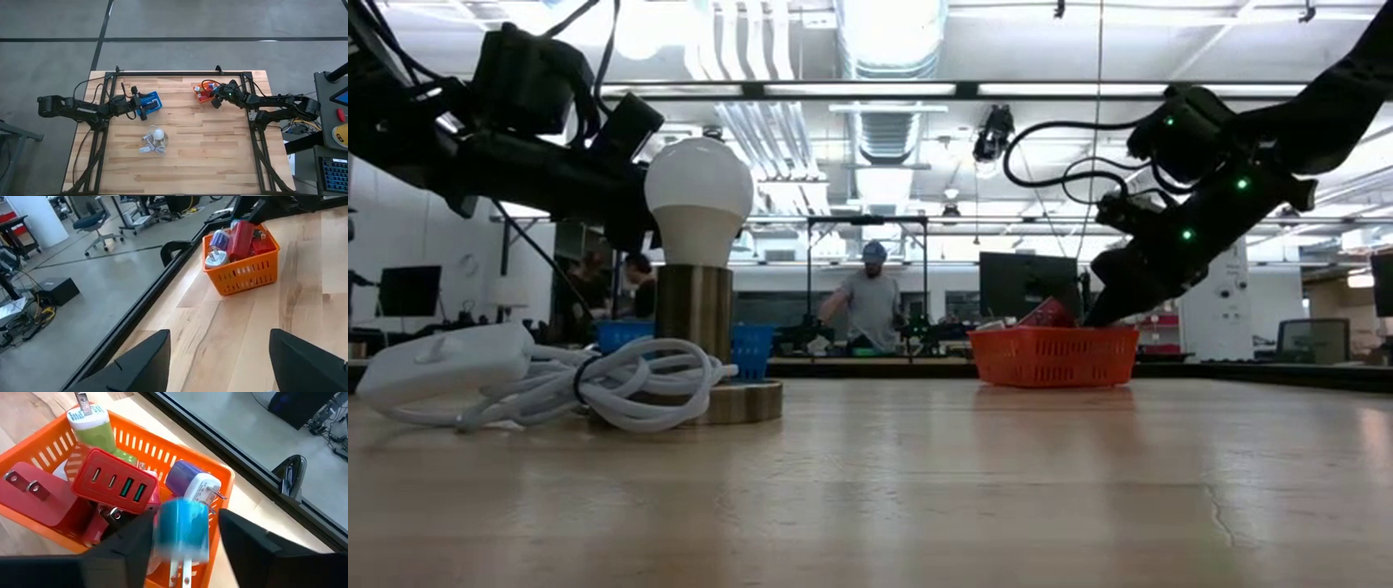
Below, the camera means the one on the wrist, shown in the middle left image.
Let me know the depth of the spot at (81, 378). [cm] Answer: Maybe 34.9 centimeters.
Is the spot at (131, 256) more in the foreground than the spot at (157, 301)? True or false? Answer: False.
What's the front-to-back distance from the spot at (283, 335) to the spot at (238, 359), relative to the camera (cm)? Answer: My estimate is 19.6 centimeters.
Let me check the distance from the spot at (277, 220) to the spot at (231, 272). [cm] Answer: Estimated: 30.5 centimeters.
